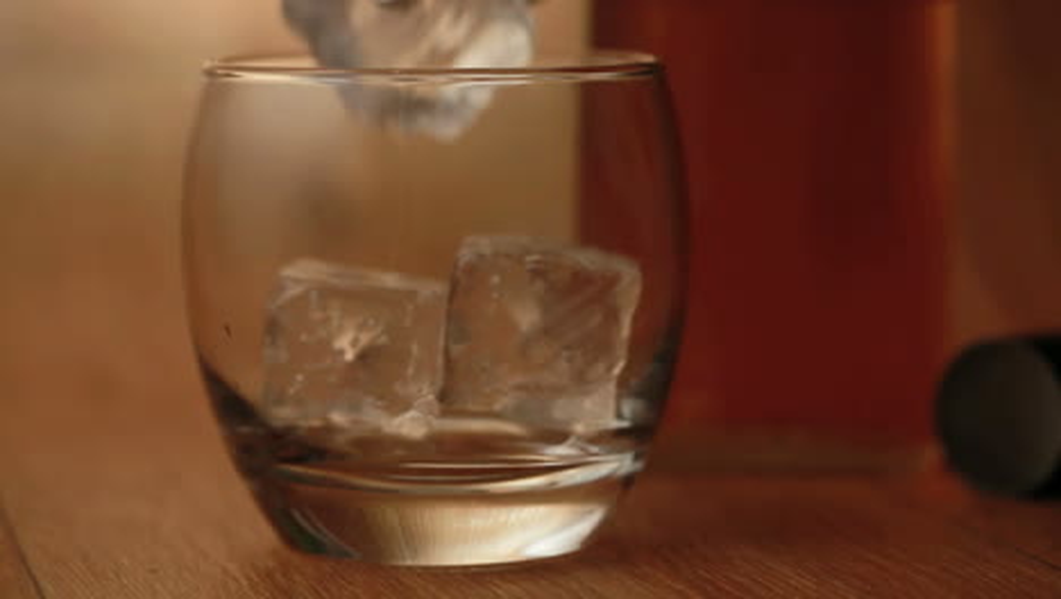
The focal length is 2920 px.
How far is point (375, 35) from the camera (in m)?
0.53
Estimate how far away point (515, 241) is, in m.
0.53
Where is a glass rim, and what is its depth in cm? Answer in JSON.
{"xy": [438, 76], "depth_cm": 50.7}
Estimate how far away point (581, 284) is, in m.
0.52
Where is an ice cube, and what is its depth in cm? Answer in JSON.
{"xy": [538, 332], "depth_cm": 52.0}
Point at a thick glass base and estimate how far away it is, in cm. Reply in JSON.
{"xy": [431, 488], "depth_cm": 51.7}
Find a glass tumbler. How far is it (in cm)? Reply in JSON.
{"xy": [434, 298], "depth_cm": 52.5}
